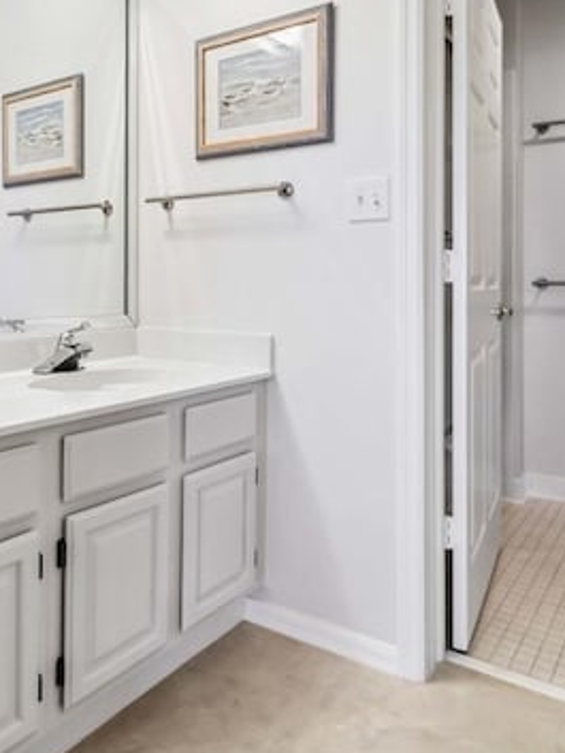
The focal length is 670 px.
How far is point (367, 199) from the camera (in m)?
1.738
